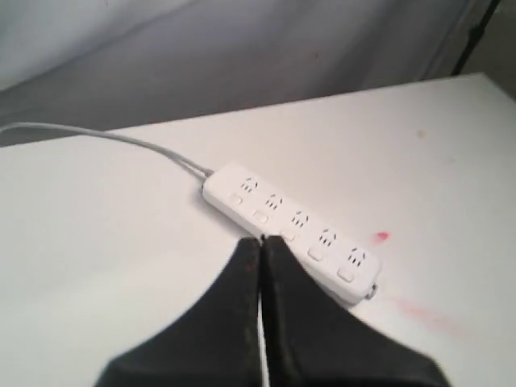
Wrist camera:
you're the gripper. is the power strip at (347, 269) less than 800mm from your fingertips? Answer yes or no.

yes

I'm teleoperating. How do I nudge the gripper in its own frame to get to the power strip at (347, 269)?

109mm to the right, 205mm down, 313mm forward

